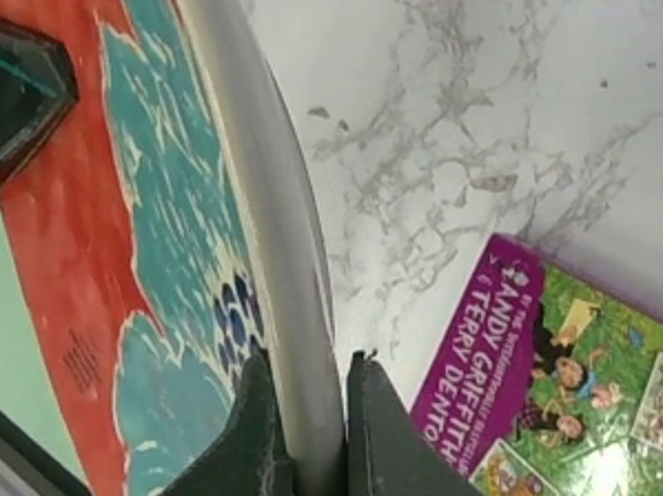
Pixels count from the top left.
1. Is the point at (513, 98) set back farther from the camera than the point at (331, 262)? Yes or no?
no
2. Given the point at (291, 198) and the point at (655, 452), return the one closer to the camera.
the point at (291, 198)
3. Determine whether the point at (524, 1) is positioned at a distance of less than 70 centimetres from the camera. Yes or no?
yes
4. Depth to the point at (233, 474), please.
approximately 9.3 centimetres
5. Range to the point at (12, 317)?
approximately 69.1 centimetres
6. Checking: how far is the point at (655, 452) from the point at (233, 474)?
approximately 30.4 centimetres
